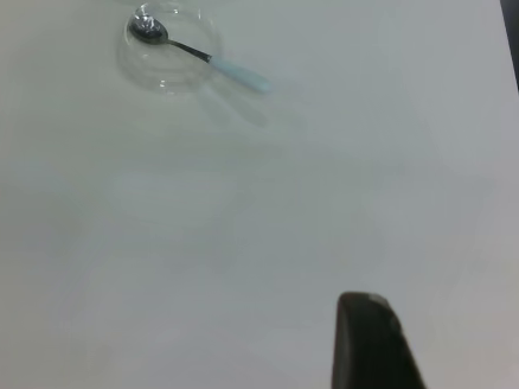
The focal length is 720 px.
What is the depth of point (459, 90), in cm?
58.7
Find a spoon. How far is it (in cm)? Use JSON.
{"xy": [146, 27], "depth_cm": 59.5}
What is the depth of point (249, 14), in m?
0.614
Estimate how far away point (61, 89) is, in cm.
56.1
